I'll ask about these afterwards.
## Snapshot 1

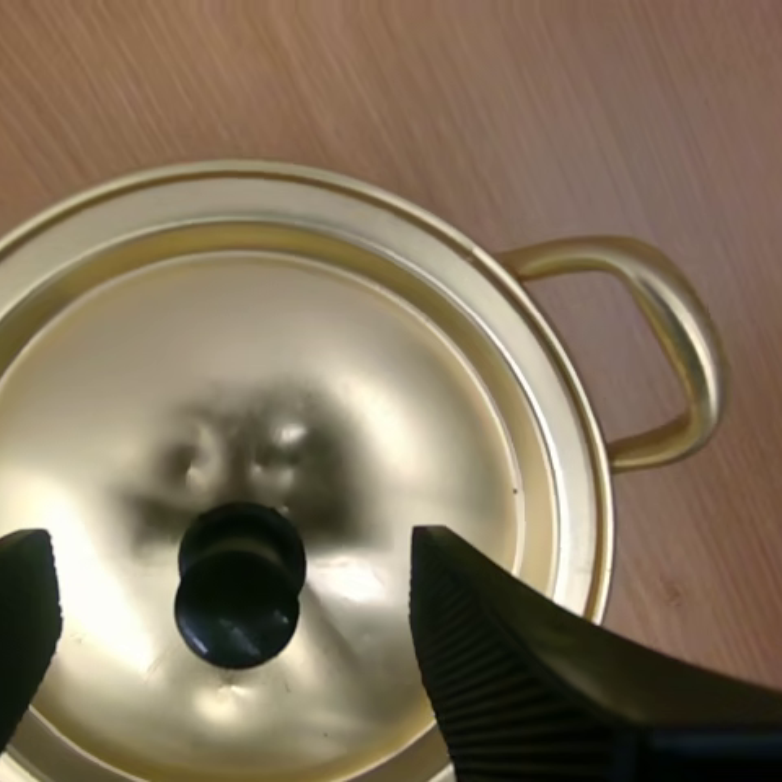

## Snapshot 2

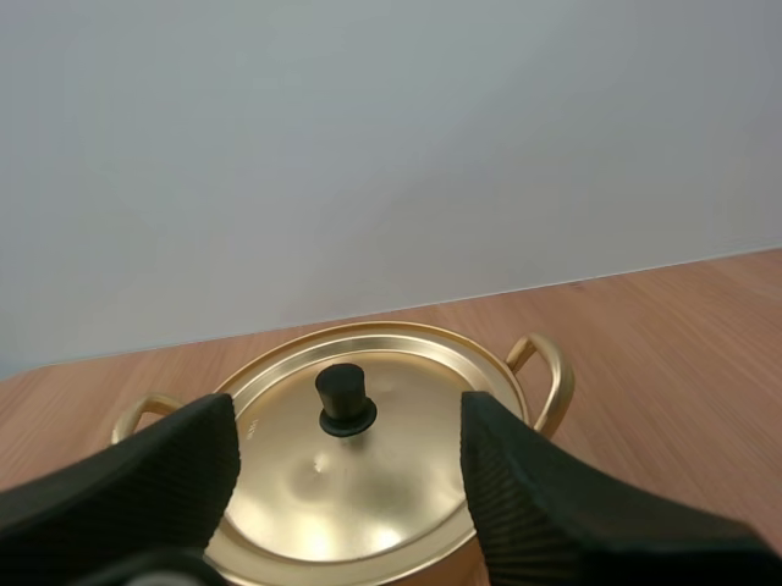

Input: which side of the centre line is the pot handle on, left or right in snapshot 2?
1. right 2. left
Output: 2
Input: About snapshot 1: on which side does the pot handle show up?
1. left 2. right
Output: 2
